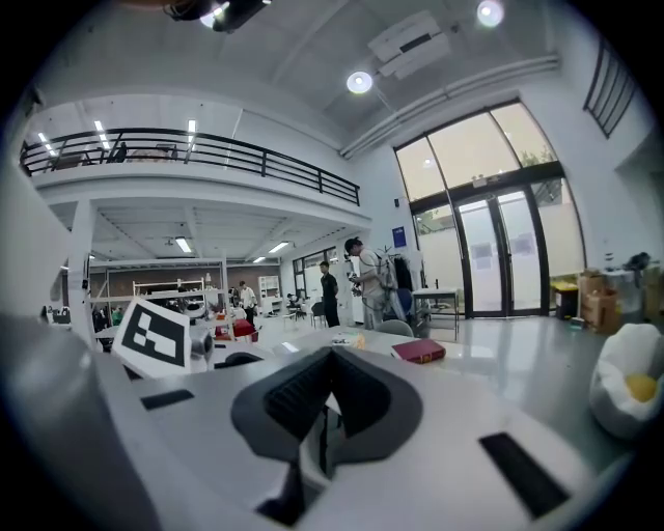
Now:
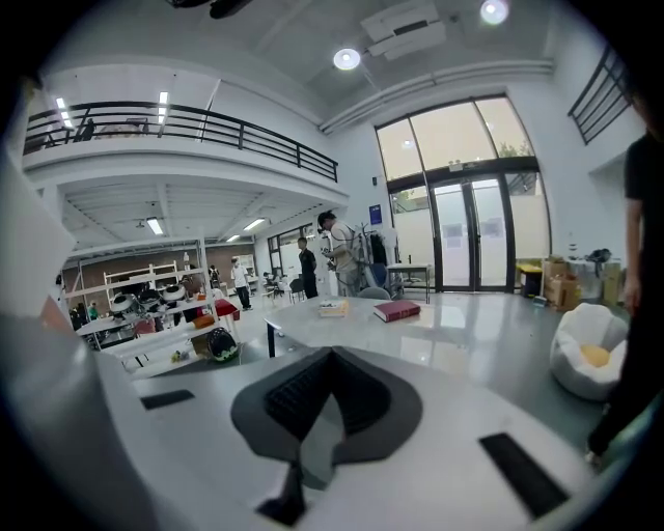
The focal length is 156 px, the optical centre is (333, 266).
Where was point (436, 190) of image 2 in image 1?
[461, 208]
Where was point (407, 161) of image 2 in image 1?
[429, 180]
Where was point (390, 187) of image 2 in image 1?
[413, 207]
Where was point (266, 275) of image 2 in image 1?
[289, 296]
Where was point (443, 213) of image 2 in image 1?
[470, 232]
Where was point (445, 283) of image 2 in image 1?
[475, 309]
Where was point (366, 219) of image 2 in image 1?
[390, 242]
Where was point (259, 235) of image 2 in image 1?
[285, 258]
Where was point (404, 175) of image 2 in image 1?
[427, 195]
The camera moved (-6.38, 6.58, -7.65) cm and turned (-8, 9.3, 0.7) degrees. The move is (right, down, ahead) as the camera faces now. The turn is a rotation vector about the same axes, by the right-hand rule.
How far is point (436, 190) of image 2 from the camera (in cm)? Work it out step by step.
Same point in image 1: (461, 208)
Lens distortion: too large to triangulate
Depth ≈ 299.2 cm
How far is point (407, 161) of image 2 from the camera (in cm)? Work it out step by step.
Same point in image 1: (429, 180)
Lens distortion: too large to triangulate
Depth ≈ 321.0 cm
